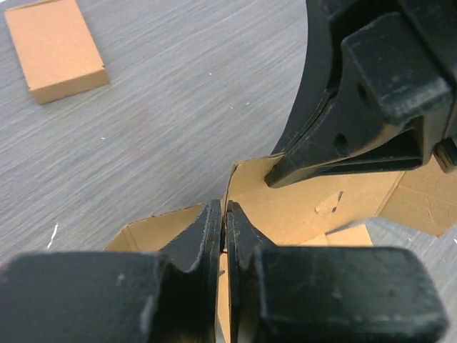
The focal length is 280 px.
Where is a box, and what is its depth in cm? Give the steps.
Pixel: (61, 61)
Edges: (19, 59), (90, 35)
Apparent span = sqrt((90 - 19)**2 + (59 - 35)**2) = 75 px
True span ~ 8.0 cm
Distance = focal length * true span / apparent span = 280 * 8.0 / 75 = 29.9 cm
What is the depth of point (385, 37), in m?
0.07
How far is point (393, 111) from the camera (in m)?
0.07
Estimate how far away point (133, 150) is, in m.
0.31
